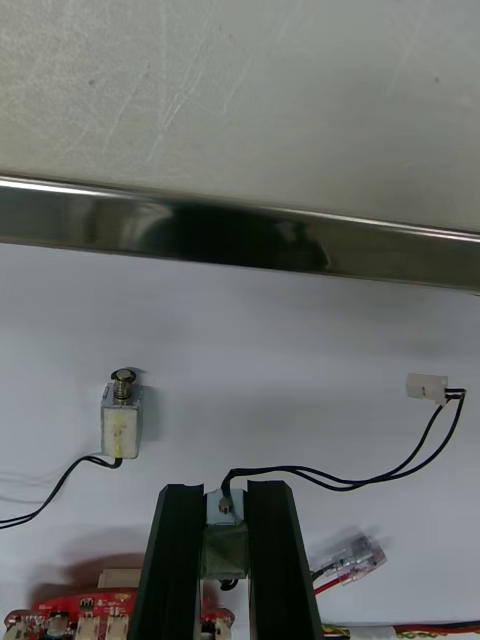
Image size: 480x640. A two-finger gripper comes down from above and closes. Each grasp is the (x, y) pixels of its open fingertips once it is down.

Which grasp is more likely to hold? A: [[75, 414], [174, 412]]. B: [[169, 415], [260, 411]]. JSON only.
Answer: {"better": "A", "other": "misses"}

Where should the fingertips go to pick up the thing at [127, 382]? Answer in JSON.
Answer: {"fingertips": [[67, 407], [180, 408]]}

